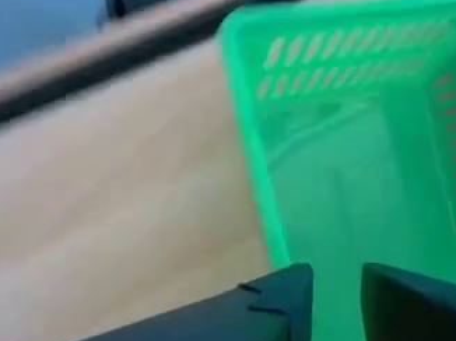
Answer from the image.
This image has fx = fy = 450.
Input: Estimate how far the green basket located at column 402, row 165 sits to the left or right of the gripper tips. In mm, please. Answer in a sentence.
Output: The lateral move that lines the hand up with the green basket located at column 402, row 165 is 43 mm to the right.
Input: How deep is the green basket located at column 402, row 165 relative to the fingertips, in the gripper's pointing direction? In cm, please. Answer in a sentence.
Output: The approach depth from the fingertips to the green basket located at column 402, row 165 is about 12.2 cm.
